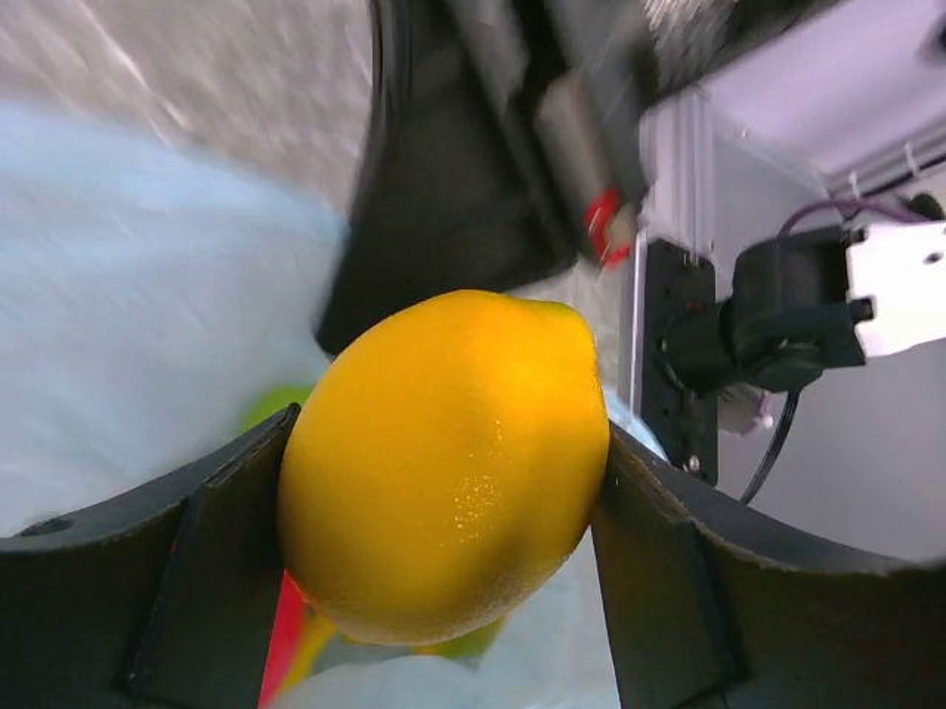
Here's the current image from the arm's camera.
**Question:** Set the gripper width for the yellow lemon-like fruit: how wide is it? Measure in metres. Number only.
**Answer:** 0.06

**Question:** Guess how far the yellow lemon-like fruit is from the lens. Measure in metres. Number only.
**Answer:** 0.10

